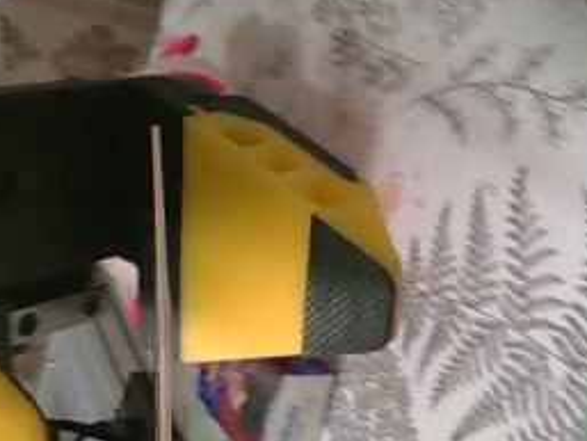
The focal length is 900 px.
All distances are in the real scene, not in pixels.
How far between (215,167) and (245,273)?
0.074 feet

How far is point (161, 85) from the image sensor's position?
0.199m

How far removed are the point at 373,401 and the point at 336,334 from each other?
0.203 meters

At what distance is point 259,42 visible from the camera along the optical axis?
19.80 inches

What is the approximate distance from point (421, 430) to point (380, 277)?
0.192 meters

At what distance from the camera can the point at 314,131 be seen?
0.438 m

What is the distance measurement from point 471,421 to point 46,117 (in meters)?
0.197

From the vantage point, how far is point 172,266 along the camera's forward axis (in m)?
0.198

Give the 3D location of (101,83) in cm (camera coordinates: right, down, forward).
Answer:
(-4.2, -3.0, 19.6)

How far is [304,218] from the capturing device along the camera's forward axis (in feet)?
0.565

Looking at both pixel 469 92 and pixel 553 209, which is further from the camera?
pixel 469 92

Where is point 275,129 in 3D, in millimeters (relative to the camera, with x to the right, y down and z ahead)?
(-4, -20, 198)

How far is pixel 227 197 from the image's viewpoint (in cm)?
18.5

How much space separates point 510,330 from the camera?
0.309m

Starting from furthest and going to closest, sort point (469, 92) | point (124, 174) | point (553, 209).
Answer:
point (469, 92) → point (553, 209) → point (124, 174)

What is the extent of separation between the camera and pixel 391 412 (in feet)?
1.167

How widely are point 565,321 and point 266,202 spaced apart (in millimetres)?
148

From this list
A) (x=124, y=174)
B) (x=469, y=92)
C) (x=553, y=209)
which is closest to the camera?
(x=124, y=174)

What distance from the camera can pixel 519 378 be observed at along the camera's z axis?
30.2cm

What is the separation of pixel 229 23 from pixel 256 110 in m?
0.351

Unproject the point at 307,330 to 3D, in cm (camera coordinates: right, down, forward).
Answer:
(0.2, 2.2, 17.6)

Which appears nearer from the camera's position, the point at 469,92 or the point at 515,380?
the point at 515,380

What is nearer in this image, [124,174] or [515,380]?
[124,174]
